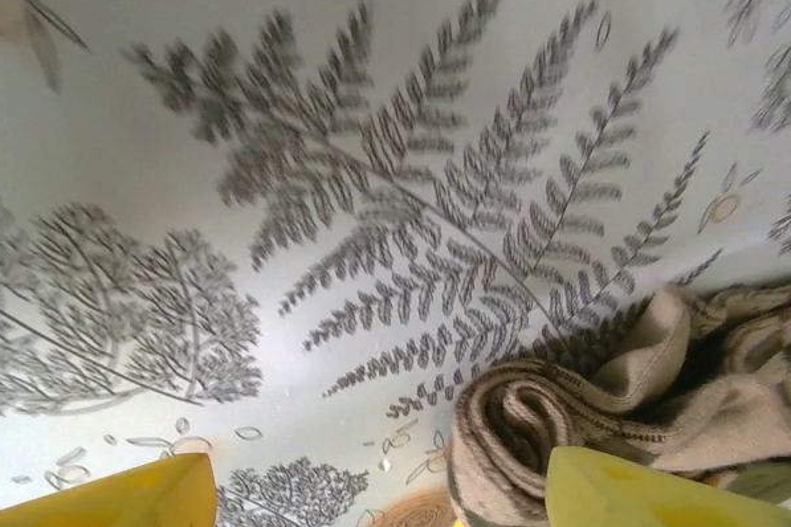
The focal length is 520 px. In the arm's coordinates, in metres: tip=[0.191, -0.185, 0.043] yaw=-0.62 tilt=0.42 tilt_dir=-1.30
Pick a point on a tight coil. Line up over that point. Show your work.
Tight coil: pixel (513, 433)
Going straight down, the gripper lands at: (331, 351)
Error right in the image ~ 0.041 m
Error up in the image ~ -0.026 m
Image right, in the arm's axes = (cos(yaw), sin(yaw)) = (cos(-0.62), sin(-0.62)) = (0.814, -0.581)
Image up, in the arm's axes = (-sin(yaw), cos(yaw)) = (0.581, 0.814)
Move = error right * image right + error up * image up = 0.041 * (0.814, -0.581) + (-0.026) * (0.581, 0.814) = (0.018, -0.045) m
New position = tip + move = (0.191, -0.185) + (0.018, -0.045) = (0.209, -0.230) m
Distance to move = sqrt(0.018**2 + (-0.045)**2) = 0.048 m
Lined up before the move (within 0.02 m)? 0.048 >= 0.02, so no
